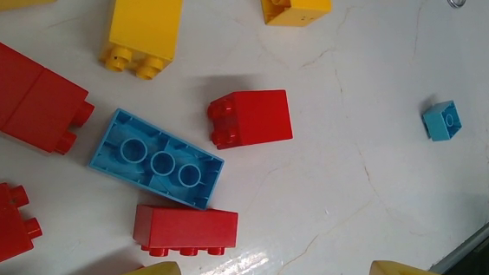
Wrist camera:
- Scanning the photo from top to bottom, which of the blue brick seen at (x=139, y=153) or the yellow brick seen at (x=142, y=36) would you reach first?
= the yellow brick
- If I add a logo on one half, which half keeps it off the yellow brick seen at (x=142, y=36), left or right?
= right
